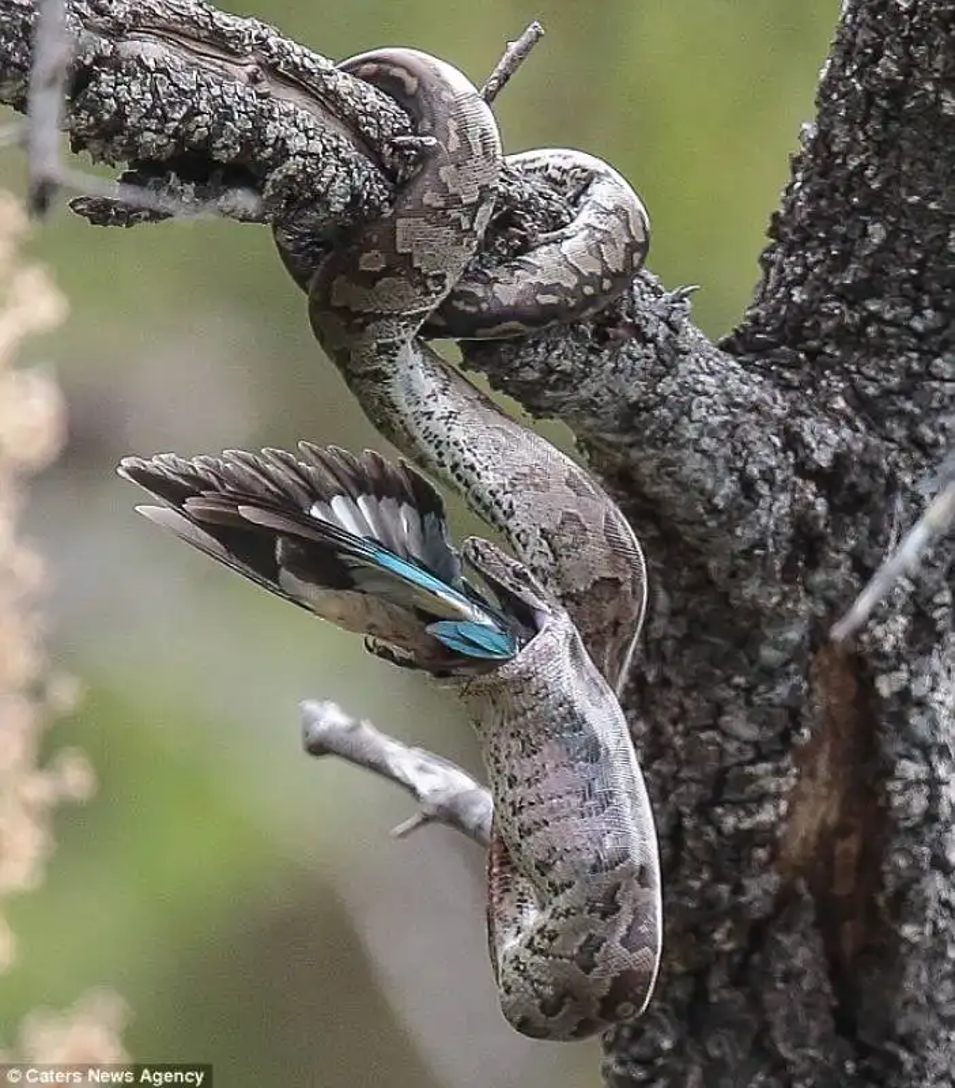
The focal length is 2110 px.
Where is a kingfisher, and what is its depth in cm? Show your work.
Pixel: (338, 548)
Opposite edges: (125, 459), (525, 642)
Apparent size = √((525 - 125)² + (642 - 459)²) = 440 px
Real size ≈ 17.0 cm
Distance from the camera = focal length · real size / apparent size = 2110 · 17.0 / 440 = 81.5 cm
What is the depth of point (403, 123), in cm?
86.4
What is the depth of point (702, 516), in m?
0.991
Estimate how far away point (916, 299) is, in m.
1.019
